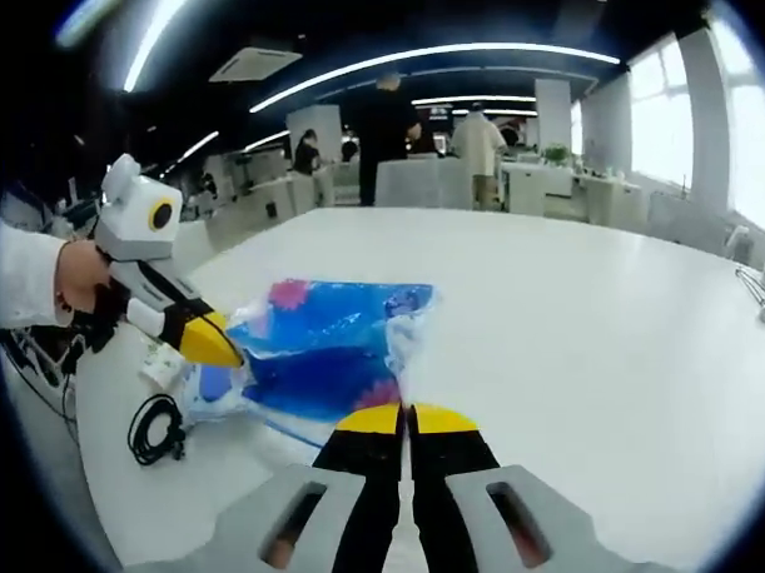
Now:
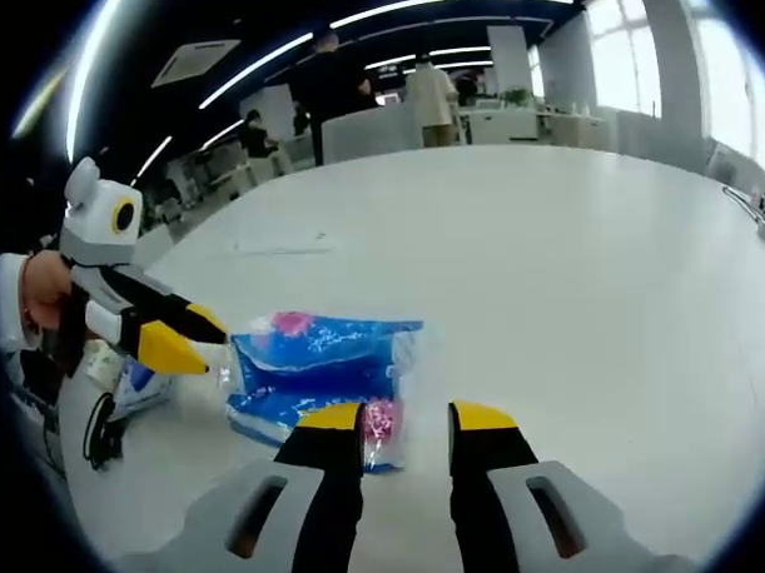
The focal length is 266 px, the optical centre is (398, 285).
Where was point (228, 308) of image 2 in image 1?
hidden
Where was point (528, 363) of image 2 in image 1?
[551, 422]
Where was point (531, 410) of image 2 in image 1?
[549, 452]
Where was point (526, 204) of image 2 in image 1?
[562, 294]
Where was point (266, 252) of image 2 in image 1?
hidden
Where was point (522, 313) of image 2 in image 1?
[550, 388]
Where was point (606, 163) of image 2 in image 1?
[632, 249]
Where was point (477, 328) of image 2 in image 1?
[521, 396]
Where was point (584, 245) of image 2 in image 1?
[600, 338]
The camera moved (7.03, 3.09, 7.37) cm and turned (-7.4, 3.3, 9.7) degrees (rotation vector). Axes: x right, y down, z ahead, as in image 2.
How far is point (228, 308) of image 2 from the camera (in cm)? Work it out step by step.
In image 1: hidden, so can't triangulate
Depth ≈ 26.5 cm
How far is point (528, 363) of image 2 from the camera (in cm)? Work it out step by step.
In image 1: (551, 422)
Lens distortion: too large to triangulate
Depth ≈ 14.6 cm
